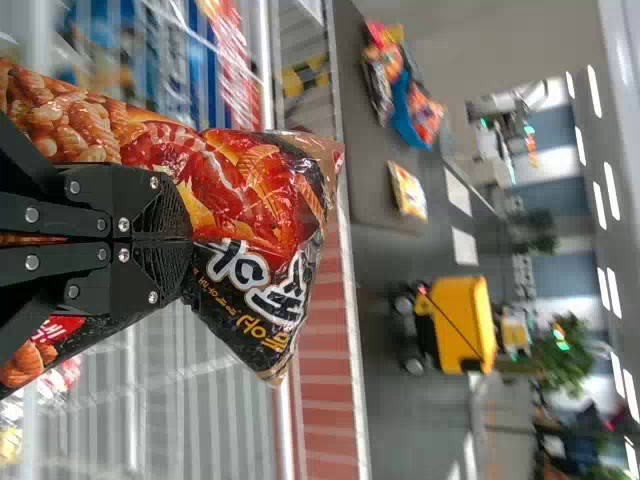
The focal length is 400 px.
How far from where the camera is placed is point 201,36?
1.446ft

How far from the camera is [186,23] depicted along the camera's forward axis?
43.3cm

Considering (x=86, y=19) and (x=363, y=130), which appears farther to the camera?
(x=363, y=130)

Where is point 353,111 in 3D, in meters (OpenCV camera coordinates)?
(0.090, -0.394, 1.228)

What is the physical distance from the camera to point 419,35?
1626 mm

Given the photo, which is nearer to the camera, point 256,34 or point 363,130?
point 256,34

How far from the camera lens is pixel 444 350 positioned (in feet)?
10.488

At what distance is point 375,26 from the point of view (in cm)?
138.0

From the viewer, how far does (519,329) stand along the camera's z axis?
712.3cm

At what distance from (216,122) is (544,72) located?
198.7cm

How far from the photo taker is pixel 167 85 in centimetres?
42.9

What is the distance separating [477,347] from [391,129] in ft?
7.167

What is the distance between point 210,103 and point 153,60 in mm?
73

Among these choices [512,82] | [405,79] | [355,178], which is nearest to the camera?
[355,178]

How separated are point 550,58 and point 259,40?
180.6 centimetres

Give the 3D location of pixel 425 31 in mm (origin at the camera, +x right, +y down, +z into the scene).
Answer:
(415, -849, 1607)

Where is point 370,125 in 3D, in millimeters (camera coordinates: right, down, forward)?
(155, -379, 1329)

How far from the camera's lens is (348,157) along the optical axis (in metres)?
1.159

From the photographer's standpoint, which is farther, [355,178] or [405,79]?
[405,79]

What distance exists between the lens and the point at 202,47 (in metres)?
0.442

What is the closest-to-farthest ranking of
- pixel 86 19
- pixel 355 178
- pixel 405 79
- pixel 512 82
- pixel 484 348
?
pixel 86 19 → pixel 355 178 → pixel 405 79 → pixel 512 82 → pixel 484 348

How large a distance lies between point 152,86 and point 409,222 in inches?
46.09

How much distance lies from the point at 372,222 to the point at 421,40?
91.2 cm
